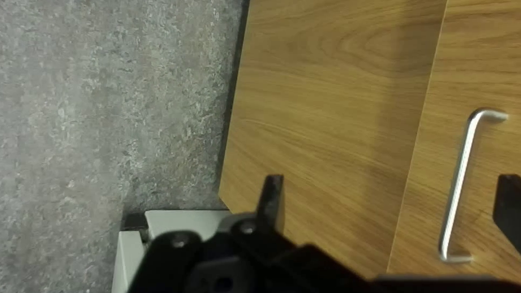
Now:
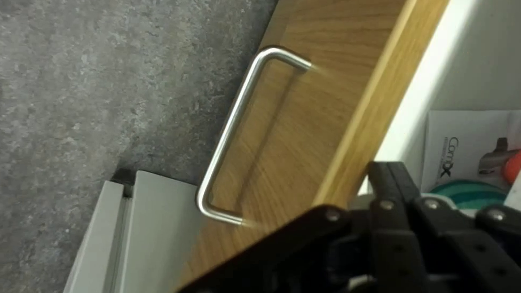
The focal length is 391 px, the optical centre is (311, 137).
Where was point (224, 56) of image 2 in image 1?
[205, 75]
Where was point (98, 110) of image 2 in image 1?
[89, 162]
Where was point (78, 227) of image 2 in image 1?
[99, 283]
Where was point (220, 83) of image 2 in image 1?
[207, 102]
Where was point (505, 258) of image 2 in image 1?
on the gripper
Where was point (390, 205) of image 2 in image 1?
on the gripper
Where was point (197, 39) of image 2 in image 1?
[173, 63]
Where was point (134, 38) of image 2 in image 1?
[108, 78]
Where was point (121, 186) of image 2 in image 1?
[137, 233]
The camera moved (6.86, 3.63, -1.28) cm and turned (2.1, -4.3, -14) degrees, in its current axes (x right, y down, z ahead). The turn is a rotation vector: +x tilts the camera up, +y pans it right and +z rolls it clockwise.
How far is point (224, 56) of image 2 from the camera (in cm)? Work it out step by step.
Same point in image 1: (205, 75)
Lens distortion: small
Corrected for the turn = (205, 75) rotated by (-2.1, 4.3, 14) degrees = (252, 71)
Disparity in x = 252 - 224 = 28 px
Pixels from centre = 252 - 311 = -59 px
Depth = (focal length * move right - pixels from centre * move ahead) / disparity = (391 * 6.86 - (-59) * (-1.28)) / 28 = (2682.26 - 75.52) / 28 = 2606.74 / 28 = 93.1 cm
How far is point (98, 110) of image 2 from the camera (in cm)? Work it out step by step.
Same point in image 1: (89, 162)
Lens distortion: small
Corrected for the turn = (89, 162) rotated by (-2.1, 4.3, 14) degrees = (125, 126)
Disparity in x = 125 - 98 = 27 px
Pixels from centre = 125 - 311 = -186 px
Depth = (focal length * move right - pixels from centre * move ahead) / disparity = (391 * 6.86 - (-186) * (-1.28)) / 27 = (2682.26 - 238.08) / 27 = 2444.18 / 27 = 90.5 cm
